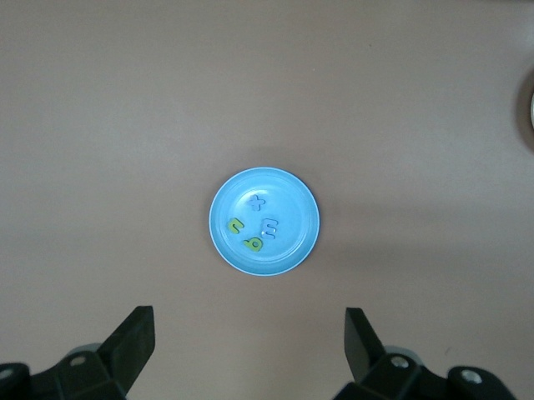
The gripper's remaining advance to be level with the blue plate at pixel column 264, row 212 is 442 mm.
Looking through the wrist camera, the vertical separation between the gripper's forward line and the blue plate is 6 mm up.
